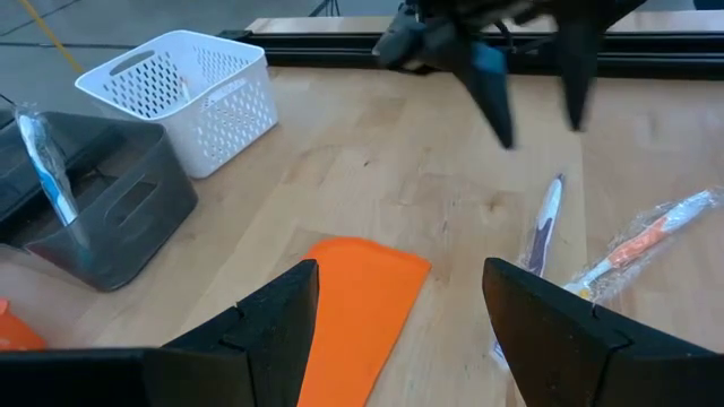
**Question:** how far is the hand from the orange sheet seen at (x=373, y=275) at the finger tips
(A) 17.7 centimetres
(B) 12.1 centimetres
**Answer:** A

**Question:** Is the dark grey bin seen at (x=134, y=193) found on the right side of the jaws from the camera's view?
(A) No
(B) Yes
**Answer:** A

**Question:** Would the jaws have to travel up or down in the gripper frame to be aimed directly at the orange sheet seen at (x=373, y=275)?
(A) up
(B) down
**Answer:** B

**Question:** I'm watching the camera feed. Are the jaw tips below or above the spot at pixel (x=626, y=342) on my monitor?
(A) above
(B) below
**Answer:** A

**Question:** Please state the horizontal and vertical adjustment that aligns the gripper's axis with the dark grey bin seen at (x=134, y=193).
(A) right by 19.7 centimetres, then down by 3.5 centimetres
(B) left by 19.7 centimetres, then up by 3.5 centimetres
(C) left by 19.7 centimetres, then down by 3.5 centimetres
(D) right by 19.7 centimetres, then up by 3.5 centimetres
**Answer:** C

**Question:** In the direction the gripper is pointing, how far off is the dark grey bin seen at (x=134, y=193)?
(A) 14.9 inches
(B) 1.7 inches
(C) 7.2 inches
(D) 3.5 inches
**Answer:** C

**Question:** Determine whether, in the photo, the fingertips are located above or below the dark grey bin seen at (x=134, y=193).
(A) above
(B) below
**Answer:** B

